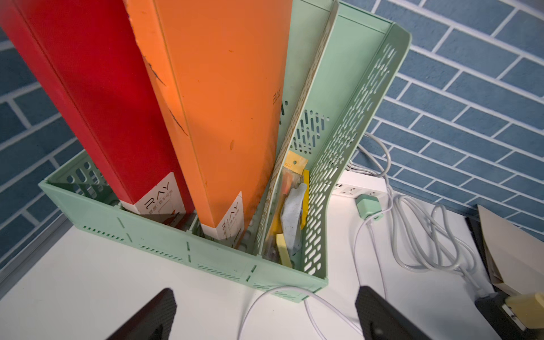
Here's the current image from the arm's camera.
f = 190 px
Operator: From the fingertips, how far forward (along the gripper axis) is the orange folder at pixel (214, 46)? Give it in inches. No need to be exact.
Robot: 4
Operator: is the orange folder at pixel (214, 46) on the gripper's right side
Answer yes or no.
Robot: no
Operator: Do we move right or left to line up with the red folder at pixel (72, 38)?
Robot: left
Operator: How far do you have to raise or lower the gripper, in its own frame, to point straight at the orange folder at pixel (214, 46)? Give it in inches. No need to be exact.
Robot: 4 up
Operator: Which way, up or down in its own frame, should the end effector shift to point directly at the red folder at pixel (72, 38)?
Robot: up
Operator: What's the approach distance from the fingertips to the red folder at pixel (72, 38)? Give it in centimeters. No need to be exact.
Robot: 8
